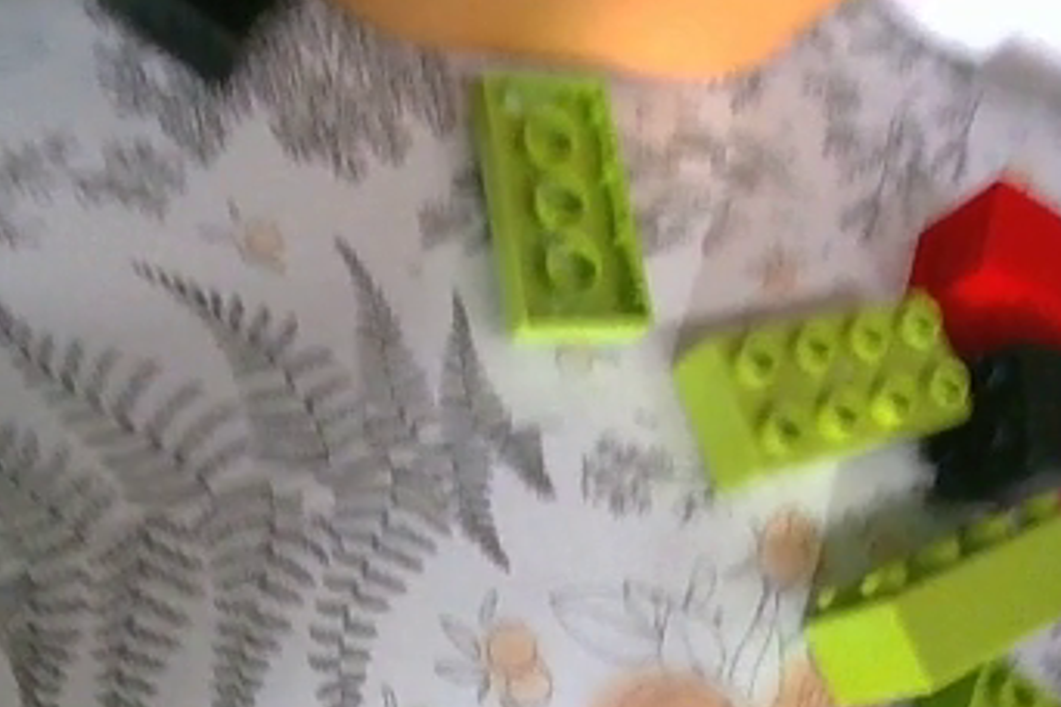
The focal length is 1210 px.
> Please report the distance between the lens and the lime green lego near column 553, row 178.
That's 27.3 centimetres.
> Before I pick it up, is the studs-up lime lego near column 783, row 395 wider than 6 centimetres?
no
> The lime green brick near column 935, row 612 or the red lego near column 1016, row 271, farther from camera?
It's the red lego.
